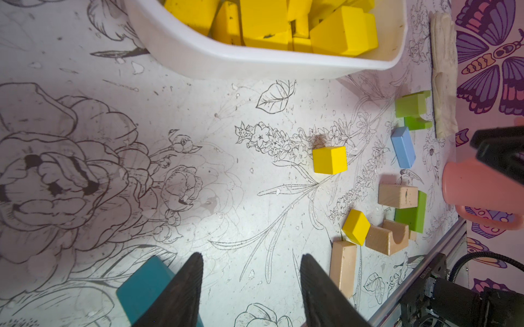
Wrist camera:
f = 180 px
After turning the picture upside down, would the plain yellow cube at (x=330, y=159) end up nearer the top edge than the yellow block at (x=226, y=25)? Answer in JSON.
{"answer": "yes"}

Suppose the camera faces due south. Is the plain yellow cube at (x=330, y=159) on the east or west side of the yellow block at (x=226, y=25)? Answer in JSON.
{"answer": "west"}

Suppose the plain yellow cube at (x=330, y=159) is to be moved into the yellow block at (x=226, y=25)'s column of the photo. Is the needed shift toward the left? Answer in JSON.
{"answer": "yes"}

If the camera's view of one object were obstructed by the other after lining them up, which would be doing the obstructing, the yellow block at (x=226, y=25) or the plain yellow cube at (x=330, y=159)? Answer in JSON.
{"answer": "the yellow block"}

